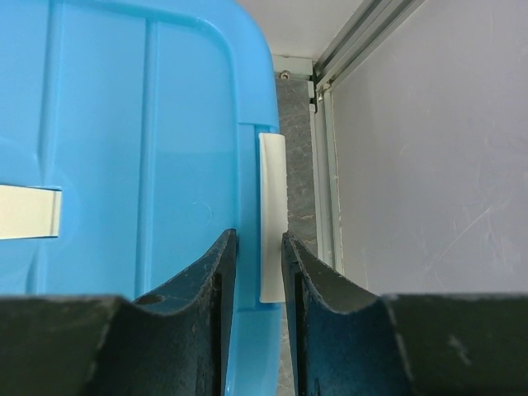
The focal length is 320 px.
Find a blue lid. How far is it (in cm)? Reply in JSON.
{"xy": [138, 103], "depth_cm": 15.0}
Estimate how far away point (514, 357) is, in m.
0.030
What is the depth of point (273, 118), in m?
0.161
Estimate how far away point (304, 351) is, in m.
0.080
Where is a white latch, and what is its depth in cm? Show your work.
Position in the image: (30, 210)
Edge pixels: (30, 187), (30, 237)
Apparent size = 237 - 187 = 50 px
Real size ≈ 2.1 cm
Distance from the camera = focal length · real size / apparent size = 320 · 2.1 / 50 = 13.4 cm
